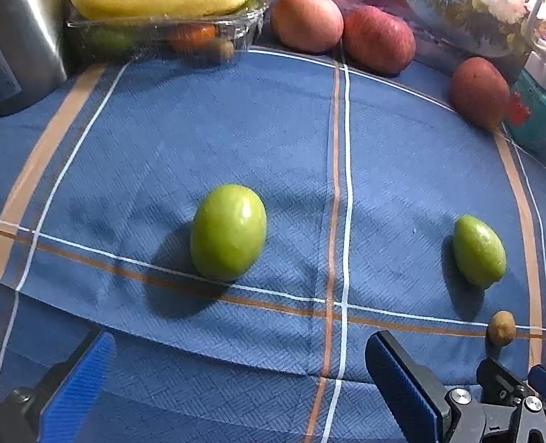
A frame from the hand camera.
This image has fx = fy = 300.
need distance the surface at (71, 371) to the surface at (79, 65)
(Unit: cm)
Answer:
29.5
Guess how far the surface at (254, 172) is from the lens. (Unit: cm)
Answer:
19.6
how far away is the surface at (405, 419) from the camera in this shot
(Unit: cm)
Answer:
7.2
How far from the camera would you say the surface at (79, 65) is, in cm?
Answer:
22.9
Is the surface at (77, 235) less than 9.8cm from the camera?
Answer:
No.
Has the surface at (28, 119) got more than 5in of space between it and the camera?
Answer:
Yes.
